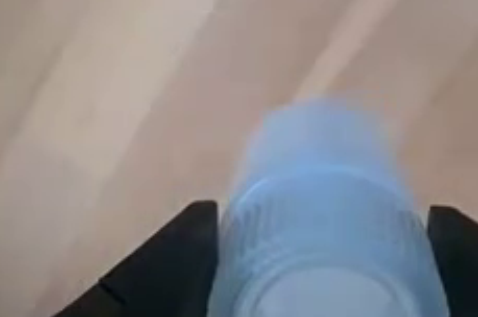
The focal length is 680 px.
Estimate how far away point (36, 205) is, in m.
0.30
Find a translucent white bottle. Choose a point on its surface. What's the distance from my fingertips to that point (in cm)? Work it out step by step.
Where the fingertips would meet: at (331, 243), depth ≈ 11.0 cm
Translucent white bottle: at (330, 307), depth ≈ 8.1 cm
Forward = object depth − fingertip depth = 8.1 − 11.0 = -2.9 cm
Right of the fingertips ≈ -0.3 cm
Down from the fingertips ≈ 0.3 cm
Distance = √(forward² + right² + down²) = √((-2.9)² + (-0.3)² + 0.3²) = 2.9 cm
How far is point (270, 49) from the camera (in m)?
0.27
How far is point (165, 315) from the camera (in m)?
0.07
